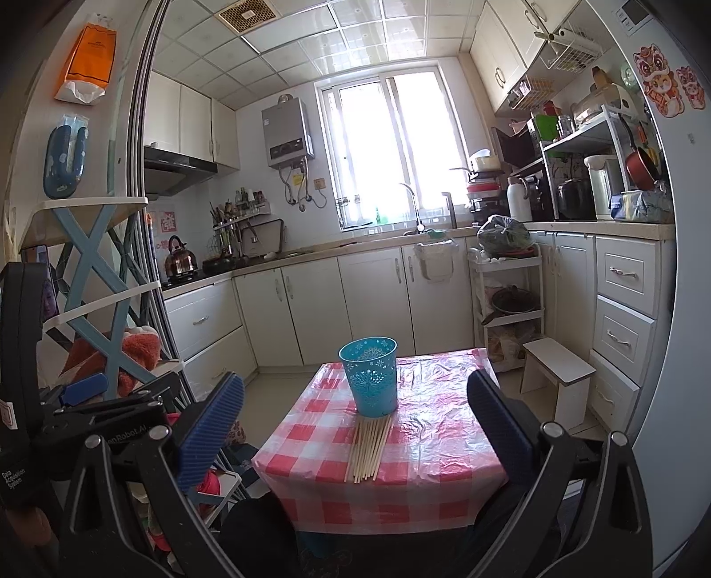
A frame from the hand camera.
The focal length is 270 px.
what is distance between the spot at 259,221 and the spot at 203,111
[m] Use a full sentence. As the crow flies, the spot at 259,221 to the spot at 203,111 is 1.10 metres.
What's the extra depth of the spot at 259,221 beyond the spot at 152,183 in m? Use a full sentence. From the viewpoint, the spot at 259,221 is farther than the spot at 152,183 by approximately 0.79 metres.
Which one is closer to the lens, the spot at 514,301 or the spot at 203,111, in this image? Use a full sentence. Between the spot at 203,111 and the spot at 514,301, the nearer to the camera turns out to be the spot at 514,301.
Give me the range from the camera to the spot at 194,105. [m] Use a full sentence. The range from the camera to the spot at 194,105 is 1.43 metres.
Determine whether the spot at 191,323 or the spot at 328,158 is closer to the camera. Use a full sentence. Measured from the camera, the closer of the spot at 191,323 and the spot at 328,158 is the spot at 191,323.
